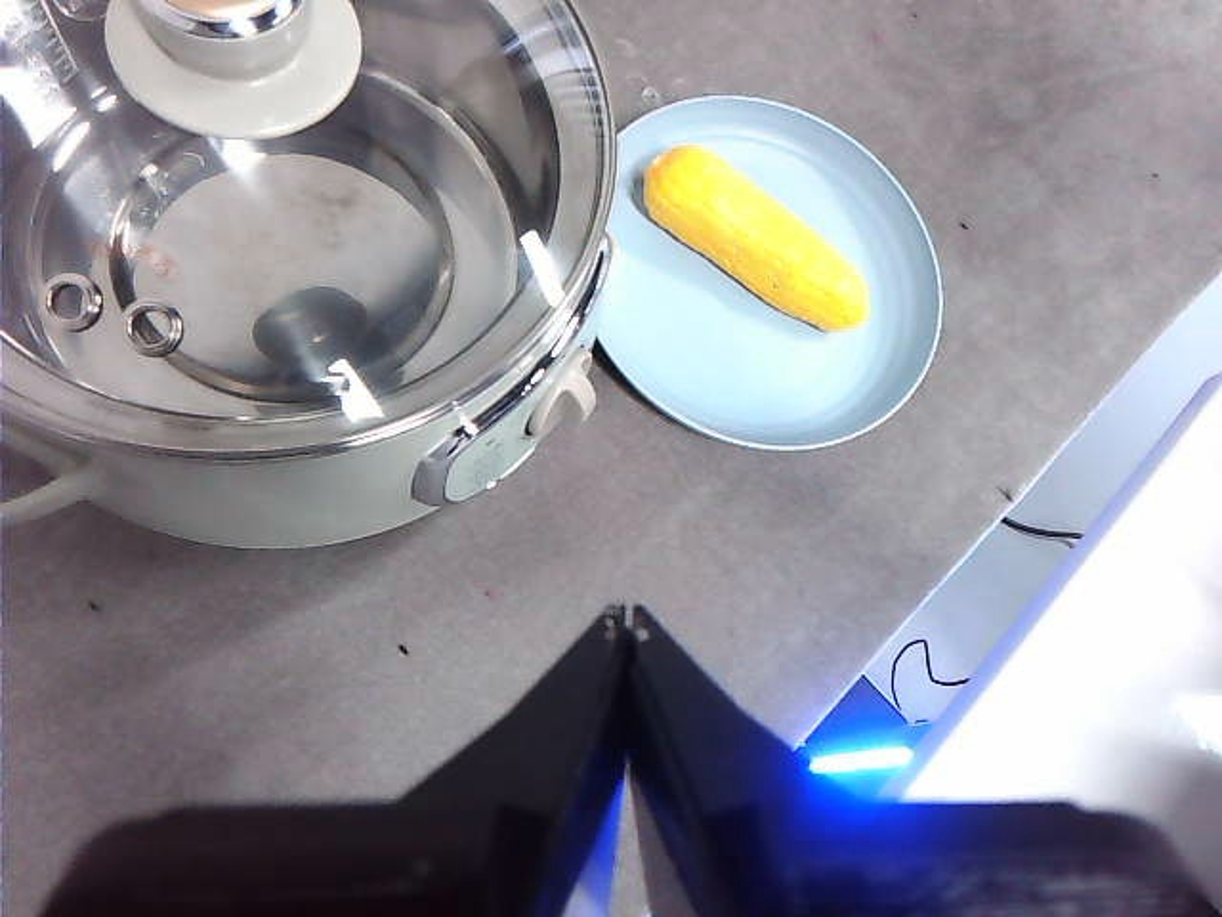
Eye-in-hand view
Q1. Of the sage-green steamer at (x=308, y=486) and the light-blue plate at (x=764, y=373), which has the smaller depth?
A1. sage-green steamer

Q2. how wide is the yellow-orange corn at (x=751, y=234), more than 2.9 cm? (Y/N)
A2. Y

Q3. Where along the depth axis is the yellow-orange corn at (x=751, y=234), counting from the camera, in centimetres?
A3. 43.1

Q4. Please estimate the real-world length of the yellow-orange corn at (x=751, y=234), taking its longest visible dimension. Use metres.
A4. 0.134

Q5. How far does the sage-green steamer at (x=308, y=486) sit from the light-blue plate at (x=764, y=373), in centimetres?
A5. 24.5

